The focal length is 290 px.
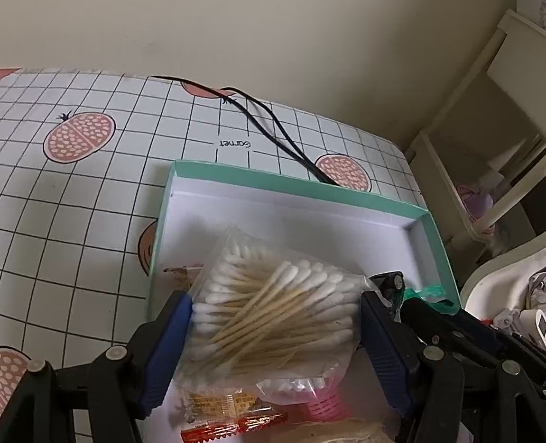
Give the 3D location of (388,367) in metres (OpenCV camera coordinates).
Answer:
(0.037, 0.046, 0.079)

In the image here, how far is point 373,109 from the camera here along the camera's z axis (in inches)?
16.38

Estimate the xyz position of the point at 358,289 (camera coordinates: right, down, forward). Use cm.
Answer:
(3.5, 2.8, 11.3)

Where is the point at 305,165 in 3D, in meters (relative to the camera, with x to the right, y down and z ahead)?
(0.032, -0.054, 0.277)

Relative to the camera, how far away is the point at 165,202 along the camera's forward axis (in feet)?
0.557

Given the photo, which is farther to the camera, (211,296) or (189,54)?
(189,54)

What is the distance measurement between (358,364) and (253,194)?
0.142 metres

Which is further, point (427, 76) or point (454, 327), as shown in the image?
point (427, 76)

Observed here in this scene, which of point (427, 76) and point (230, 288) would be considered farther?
point (427, 76)

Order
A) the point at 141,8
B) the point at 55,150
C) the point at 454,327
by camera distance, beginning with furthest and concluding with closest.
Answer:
the point at 141,8 → the point at 55,150 → the point at 454,327

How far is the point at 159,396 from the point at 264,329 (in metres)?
0.048

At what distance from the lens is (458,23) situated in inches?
11.09

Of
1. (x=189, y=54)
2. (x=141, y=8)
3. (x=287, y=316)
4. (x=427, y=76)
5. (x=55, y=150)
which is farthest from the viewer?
(x=427, y=76)

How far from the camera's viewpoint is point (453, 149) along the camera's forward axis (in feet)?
1.482

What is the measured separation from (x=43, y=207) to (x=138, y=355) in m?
0.161

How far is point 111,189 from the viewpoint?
0.624 feet

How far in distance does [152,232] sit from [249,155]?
118 mm

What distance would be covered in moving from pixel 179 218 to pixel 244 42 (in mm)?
264

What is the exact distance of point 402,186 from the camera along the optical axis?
327mm

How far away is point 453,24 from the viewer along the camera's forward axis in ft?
0.935

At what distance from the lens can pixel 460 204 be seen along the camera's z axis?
0.335 metres

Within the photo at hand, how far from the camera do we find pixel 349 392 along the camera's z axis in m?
0.160

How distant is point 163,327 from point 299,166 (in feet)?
0.714
